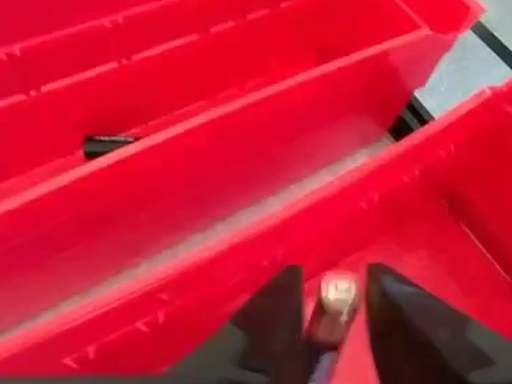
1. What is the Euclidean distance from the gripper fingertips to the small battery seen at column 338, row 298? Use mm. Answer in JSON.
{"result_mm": 15}
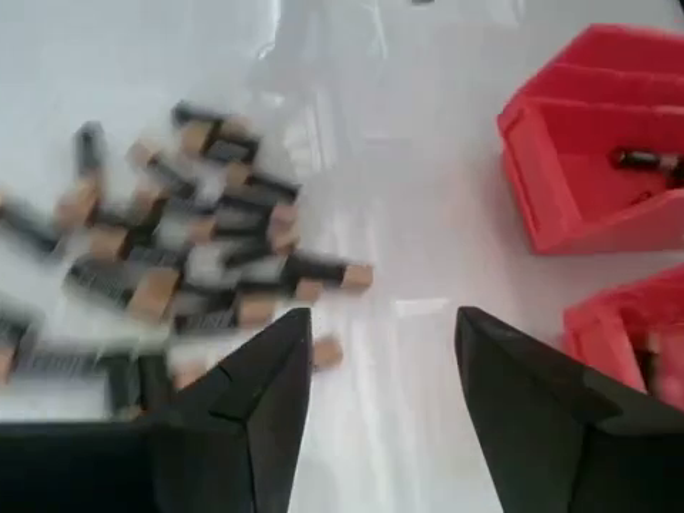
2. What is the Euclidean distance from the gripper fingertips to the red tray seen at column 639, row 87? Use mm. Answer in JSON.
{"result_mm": 279}
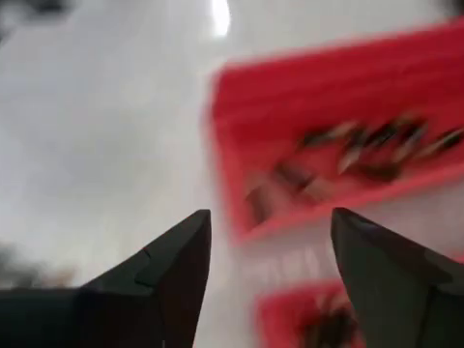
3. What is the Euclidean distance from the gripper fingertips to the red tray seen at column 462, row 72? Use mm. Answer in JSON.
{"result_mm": 242}
